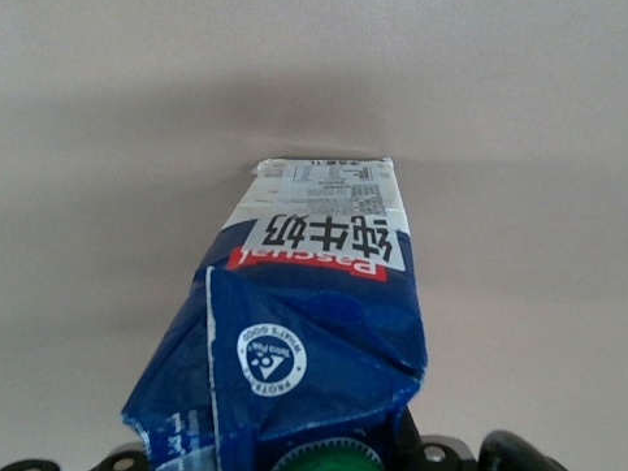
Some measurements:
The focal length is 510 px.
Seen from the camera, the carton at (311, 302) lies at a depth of 13.1 centimetres.
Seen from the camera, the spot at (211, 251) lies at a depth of 15.9 centimetres.
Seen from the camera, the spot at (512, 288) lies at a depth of 30.9 centimetres.
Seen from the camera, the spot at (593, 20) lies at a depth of 24.8 centimetres.
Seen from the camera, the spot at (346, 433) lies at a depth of 11.1 centimetres.
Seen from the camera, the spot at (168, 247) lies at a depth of 30.8 centimetres.
